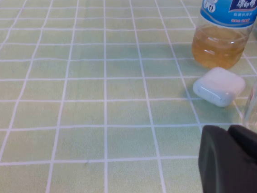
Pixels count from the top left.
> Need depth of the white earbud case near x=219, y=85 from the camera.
Approximately 11.8 inches
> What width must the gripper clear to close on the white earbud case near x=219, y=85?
Approximately 1.7 inches
